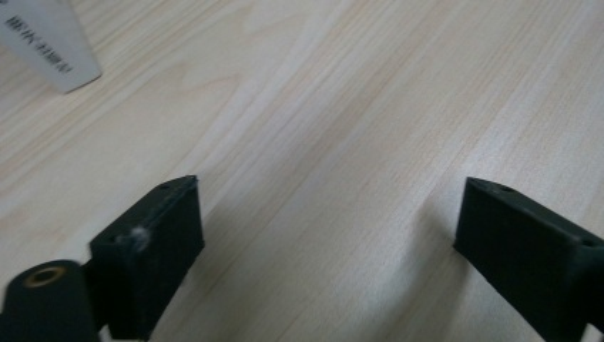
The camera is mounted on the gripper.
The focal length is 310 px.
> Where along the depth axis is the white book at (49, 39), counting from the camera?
10.0 cm, roughly.
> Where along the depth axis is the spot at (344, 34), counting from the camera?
12.9 cm, roughly.
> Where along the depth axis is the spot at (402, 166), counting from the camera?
10.9 cm, roughly.
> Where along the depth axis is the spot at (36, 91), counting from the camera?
12.0 cm, roughly.
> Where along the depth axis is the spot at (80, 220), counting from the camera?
10.2 cm, roughly.
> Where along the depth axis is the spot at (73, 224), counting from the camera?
10.2 cm, roughly.
